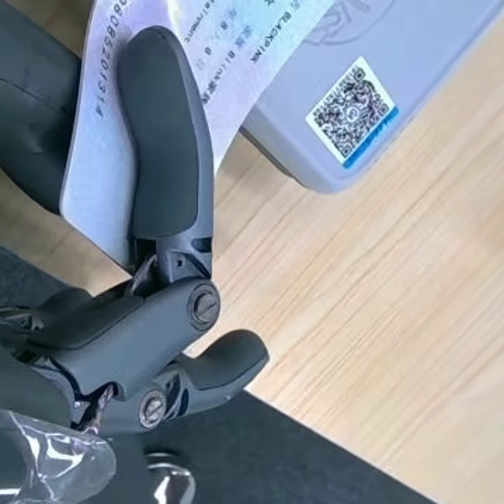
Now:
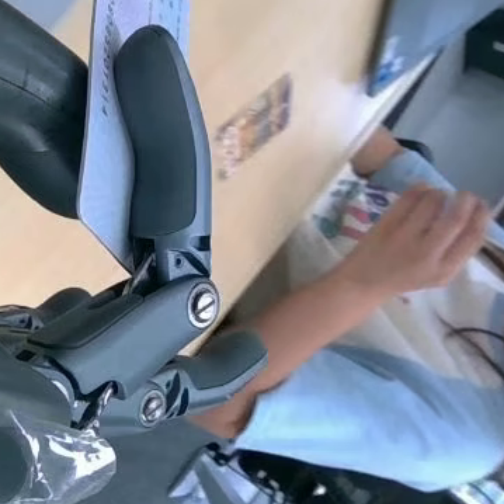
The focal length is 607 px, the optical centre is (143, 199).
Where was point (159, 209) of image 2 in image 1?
moved
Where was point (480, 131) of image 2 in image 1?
out of view
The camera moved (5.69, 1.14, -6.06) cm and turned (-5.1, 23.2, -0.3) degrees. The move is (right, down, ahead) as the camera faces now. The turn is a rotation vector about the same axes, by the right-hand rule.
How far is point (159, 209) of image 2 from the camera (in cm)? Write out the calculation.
In image 1: it moved, so can't triangulate
Estimated depth ≈ 12.9 cm
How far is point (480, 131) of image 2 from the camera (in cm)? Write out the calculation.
In image 1: out of view, so can't triangulate
Estimated depth ≈ 275.9 cm
